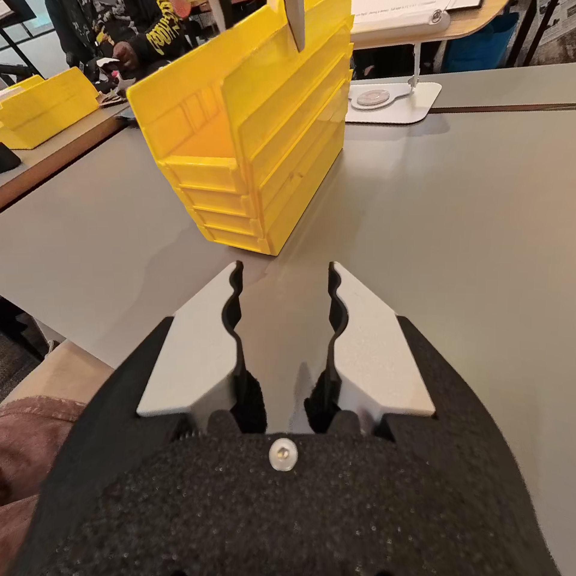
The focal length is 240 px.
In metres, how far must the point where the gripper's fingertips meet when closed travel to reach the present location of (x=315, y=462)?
0.116

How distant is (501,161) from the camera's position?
0.324 m

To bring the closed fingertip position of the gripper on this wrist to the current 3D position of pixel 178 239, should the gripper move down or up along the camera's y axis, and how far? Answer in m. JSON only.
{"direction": "up", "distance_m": 0.058}

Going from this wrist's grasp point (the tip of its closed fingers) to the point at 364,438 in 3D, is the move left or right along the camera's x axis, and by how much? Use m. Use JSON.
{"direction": "right", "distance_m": 0.017}

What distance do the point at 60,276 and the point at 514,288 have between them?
0.580 m

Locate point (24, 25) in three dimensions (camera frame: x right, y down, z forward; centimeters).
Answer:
(-356.4, -354.3, 326.8)

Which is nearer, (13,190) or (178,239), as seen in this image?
(178,239)

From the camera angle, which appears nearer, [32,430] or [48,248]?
[32,430]

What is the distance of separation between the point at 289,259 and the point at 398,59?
2066 mm

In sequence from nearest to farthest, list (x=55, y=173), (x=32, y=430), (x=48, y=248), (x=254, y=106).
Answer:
(x=254, y=106) → (x=32, y=430) → (x=48, y=248) → (x=55, y=173)

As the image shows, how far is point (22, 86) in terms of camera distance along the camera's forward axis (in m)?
0.765

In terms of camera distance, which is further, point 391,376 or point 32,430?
point 32,430

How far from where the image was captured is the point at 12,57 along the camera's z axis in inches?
112.09

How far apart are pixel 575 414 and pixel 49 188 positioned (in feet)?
3.037

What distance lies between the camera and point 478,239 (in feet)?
0.861

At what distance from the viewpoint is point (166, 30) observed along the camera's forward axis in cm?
90.2

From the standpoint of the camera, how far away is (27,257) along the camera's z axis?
421 mm

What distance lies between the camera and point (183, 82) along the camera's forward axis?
0.754 feet

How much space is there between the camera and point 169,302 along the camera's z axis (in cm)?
29.9

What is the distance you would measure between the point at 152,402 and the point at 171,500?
0.085 ft

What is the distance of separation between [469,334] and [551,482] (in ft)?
0.329

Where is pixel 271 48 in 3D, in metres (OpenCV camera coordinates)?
(-0.013, -0.189, 0.190)

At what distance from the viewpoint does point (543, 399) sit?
175mm

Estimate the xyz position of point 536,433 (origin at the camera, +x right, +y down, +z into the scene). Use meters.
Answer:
(0.170, 0.099, 0.166)

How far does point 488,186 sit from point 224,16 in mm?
353

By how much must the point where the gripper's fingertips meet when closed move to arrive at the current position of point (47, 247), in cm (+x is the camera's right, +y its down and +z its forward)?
(-42.6, -5.7, 27.6)

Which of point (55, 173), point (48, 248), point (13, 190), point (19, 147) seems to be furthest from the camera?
point (19, 147)
